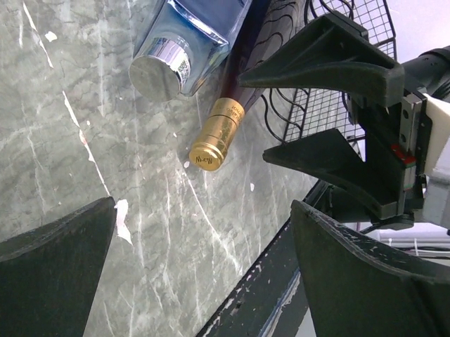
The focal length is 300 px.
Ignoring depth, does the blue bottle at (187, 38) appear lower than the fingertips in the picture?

no

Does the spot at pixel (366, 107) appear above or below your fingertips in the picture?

above

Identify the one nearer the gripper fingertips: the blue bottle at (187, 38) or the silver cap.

the silver cap

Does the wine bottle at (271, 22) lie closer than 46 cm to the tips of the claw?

yes

